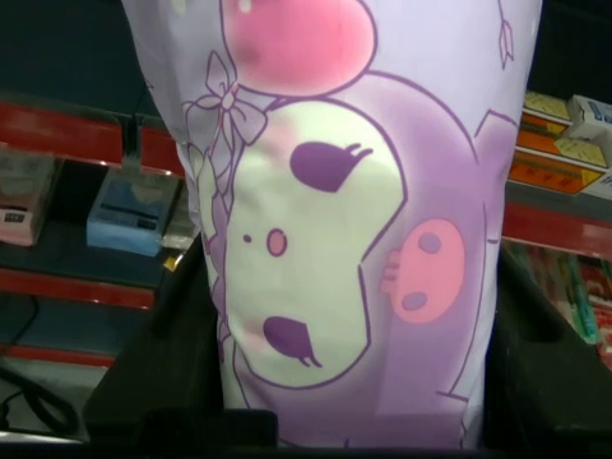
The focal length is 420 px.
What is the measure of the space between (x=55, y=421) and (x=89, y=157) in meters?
0.917

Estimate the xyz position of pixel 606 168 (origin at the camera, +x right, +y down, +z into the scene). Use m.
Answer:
(0.271, -0.055, 0.374)

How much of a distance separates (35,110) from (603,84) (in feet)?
2.111

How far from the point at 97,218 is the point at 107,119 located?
1.305 ft

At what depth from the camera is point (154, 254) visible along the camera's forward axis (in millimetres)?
708

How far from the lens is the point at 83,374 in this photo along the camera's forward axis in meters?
1.042

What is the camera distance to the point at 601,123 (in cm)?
38.7

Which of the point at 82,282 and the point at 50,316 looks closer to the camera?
the point at 82,282

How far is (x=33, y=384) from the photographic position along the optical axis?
1.010 metres

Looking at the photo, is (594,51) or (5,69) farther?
(594,51)

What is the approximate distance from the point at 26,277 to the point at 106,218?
0.499ft

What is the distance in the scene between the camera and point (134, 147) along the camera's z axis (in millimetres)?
351

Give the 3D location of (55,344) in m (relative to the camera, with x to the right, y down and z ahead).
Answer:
(-0.600, 0.277, 0.991)

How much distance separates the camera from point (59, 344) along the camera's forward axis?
39.09 inches

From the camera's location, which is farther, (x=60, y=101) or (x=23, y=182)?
(x=23, y=182)

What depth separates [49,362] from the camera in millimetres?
1035

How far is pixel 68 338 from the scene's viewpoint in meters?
1.000

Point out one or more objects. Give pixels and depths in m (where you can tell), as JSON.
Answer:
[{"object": "pink packet", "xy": [4, 191], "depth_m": 0.678}, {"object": "lilac soft pack", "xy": [333, 153]}, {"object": "blue packet", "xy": [129, 208], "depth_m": 0.704}]
